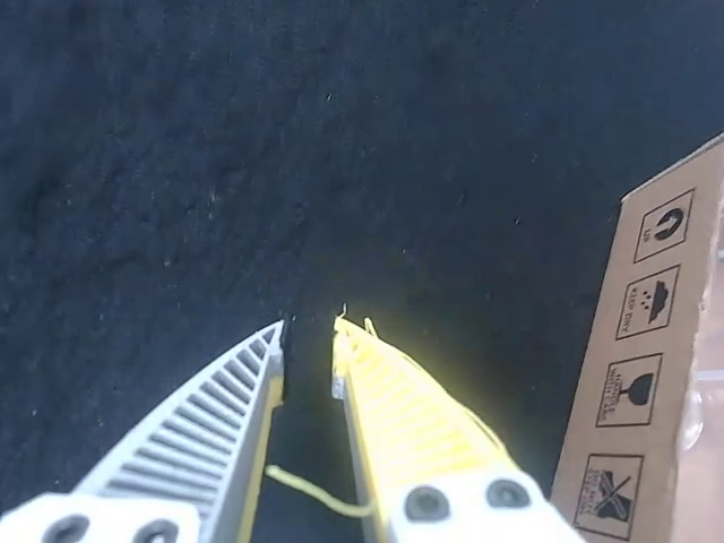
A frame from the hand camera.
[request] How far does the camera sit from the spot at [643, 514] (cm)? Digits only.
[reply] 12.5
[request] Need to know the nearer one: the spot at [591, 501] or the spot at [120, 135].
[reply] spot at [591, 501]
[request] I'd like the distance from the camera to the spot at [459, 329]. [cm] Digits only.
[reply] 17.9
[request] What's the distance from my viewpoint to the spot at [267, 161] (cm)? Digits only.
[reply] 18.4
[request] Estimate the camera's range to the spot at [42, 350]. [cm] Digits only.
[reply] 14.8
